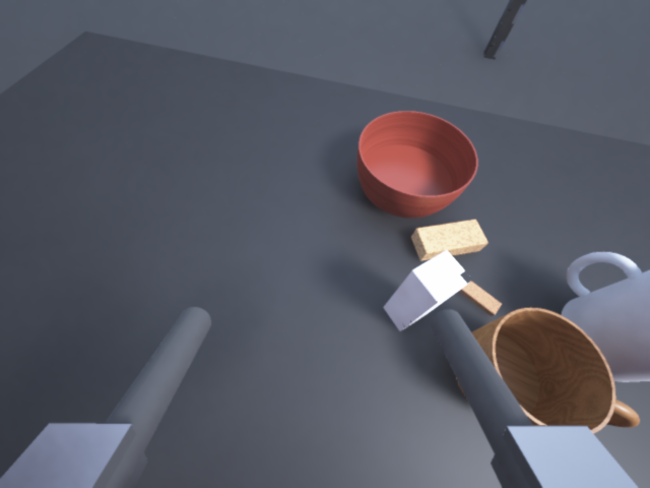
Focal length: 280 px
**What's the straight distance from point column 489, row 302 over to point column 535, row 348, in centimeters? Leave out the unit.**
6

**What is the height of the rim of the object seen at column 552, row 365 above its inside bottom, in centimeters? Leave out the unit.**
7

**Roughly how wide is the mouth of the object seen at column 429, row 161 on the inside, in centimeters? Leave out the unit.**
14

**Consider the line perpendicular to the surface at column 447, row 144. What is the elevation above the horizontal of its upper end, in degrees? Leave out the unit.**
8

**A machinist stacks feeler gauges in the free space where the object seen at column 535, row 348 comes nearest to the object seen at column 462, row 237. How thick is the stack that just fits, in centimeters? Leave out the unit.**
9

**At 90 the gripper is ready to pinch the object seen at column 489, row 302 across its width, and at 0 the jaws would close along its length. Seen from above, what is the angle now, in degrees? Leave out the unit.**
43

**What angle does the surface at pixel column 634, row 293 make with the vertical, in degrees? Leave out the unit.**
0

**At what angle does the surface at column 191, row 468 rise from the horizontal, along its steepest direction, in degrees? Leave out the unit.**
0

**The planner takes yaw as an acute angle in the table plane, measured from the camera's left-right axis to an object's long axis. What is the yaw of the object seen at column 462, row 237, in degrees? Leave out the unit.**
11

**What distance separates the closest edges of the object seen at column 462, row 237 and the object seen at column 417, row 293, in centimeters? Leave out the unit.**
4

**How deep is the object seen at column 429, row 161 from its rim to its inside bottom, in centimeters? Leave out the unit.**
5

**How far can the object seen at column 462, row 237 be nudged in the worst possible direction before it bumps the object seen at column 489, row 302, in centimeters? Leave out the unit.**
2

